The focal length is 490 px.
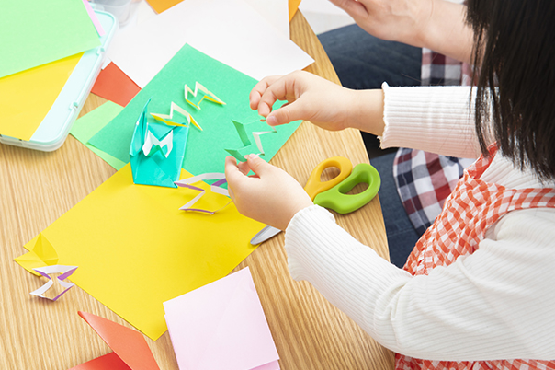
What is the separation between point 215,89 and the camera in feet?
2.24

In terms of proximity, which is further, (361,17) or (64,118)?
(361,17)

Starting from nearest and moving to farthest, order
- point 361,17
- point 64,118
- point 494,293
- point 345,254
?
point 494,293 < point 345,254 < point 64,118 < point 361,17

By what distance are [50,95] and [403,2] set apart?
551 mm

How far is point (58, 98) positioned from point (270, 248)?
350mm

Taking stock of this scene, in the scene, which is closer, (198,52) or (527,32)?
(527,32)

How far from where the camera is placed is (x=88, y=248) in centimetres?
57

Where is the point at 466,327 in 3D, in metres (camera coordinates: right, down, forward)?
(0.17, 0.13, 0.45)

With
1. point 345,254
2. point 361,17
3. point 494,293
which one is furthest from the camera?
point 361,17

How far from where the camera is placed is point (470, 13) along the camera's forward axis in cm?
42

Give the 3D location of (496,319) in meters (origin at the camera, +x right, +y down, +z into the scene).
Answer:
(0.20, 0.12, 0.44)

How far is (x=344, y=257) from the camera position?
1.70ft

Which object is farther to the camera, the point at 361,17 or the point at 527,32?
the point at 361,17

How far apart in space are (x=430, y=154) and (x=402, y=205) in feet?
0.33

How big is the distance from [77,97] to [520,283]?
57 cm

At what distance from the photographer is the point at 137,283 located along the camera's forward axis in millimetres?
546

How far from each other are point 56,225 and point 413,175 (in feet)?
1.84

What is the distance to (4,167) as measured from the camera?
613mm

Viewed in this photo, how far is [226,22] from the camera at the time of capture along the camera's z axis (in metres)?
0.74

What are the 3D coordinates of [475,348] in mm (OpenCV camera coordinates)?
(184, 152, 455)

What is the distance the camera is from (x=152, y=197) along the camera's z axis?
1.97ft

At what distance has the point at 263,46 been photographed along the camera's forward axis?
726 mm
